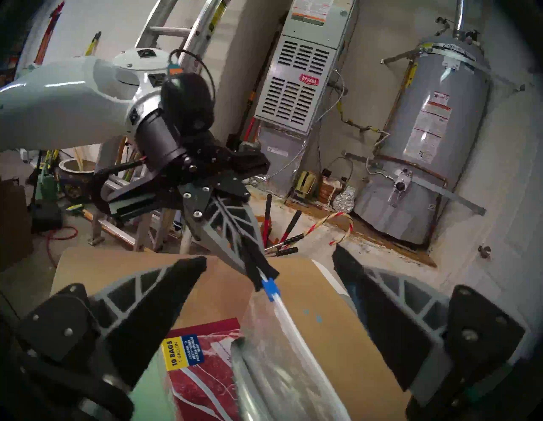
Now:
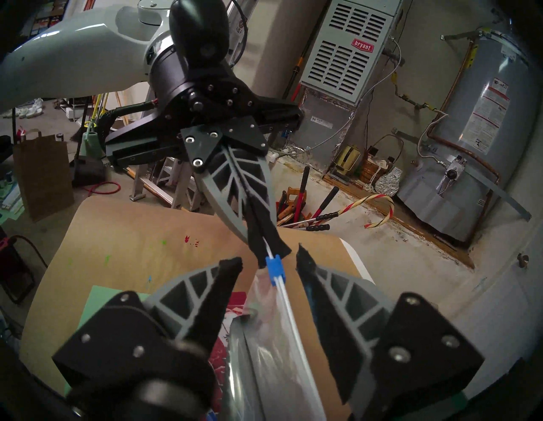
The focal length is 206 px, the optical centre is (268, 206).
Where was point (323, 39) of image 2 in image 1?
[273, 76]
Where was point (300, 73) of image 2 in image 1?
[253, 107]
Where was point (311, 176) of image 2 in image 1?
[273, 203]
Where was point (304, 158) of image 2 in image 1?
[265, 186]
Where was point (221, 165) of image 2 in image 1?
[215, 213]
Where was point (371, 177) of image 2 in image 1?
[328, 197]
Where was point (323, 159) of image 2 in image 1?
[282, 185]
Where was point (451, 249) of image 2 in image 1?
[412, 252]
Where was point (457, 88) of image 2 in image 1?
[397, 108]
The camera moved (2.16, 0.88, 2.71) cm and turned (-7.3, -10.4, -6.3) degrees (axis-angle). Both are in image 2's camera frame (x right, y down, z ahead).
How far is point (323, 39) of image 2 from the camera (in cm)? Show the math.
Match in image 1: (273, 76)
Lens distortion: too large to triangulate
Depth by eye: about 98.8 cm
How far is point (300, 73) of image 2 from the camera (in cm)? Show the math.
Match in image 1: (253, 107)
Lens distortion: too large to triangulate
Depth by eye: about 149.4 cm
